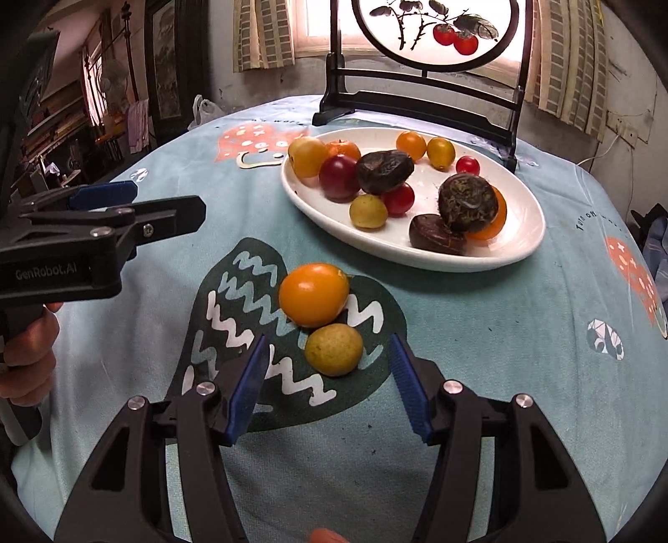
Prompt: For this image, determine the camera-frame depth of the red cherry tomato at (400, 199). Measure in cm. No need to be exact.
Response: It's 19 cm away.

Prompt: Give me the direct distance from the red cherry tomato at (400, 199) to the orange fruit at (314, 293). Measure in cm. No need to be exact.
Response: About 11 cm apart.

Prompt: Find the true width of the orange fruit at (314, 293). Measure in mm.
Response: Best guess: 37 mm.

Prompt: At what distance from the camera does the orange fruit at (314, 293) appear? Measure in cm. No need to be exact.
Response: The camera is 13 cm from the orange fruit at (314, 293).

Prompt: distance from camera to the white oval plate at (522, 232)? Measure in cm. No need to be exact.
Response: About 17 cm from the camera.

